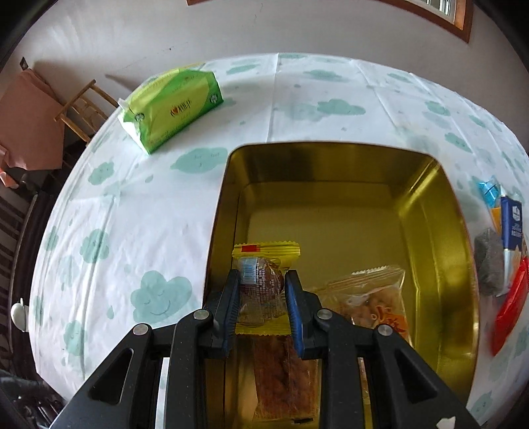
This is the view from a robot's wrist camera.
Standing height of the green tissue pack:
68mm.
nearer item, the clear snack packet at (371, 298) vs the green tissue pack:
The clear snack packet.
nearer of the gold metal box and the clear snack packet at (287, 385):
The clear snack packet.
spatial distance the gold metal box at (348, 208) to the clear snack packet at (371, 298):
79mm.
